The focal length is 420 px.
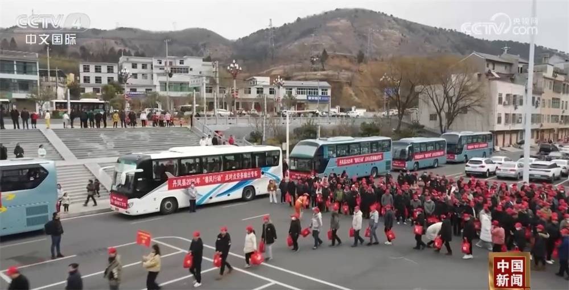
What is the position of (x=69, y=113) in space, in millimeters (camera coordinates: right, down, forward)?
(-18393, -2704, 36031)

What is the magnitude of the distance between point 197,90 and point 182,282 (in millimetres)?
70915

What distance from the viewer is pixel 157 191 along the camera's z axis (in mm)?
18078

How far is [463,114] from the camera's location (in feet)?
193

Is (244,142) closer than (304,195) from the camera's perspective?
No

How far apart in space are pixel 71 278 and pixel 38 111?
5354cm

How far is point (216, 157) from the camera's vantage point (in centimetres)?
2034

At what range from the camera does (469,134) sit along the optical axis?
128 feet

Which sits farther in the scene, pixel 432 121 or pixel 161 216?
pixel 432 121

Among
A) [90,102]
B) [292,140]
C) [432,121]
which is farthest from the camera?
[432,121]

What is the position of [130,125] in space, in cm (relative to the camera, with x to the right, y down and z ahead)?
(-1331, -164, 3625)

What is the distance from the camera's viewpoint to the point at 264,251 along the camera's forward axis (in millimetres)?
12297

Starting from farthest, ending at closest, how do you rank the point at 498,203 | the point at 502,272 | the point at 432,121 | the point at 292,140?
the point at 432,121 → the point at 292,140 → the point at 498,203 → the point at 502,272

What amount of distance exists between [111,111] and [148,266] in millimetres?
55356

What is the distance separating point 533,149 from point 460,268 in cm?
5397

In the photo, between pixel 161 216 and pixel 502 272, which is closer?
pixel 502 272

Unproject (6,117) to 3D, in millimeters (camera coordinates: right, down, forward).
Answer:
(-25411, -2471, 38469)

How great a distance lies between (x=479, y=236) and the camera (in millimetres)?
13477

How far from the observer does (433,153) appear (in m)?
34.8

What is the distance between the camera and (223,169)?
20734 mm

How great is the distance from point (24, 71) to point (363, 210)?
6189cm

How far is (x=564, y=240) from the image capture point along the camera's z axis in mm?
10531

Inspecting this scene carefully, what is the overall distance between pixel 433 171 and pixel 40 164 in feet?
90.5
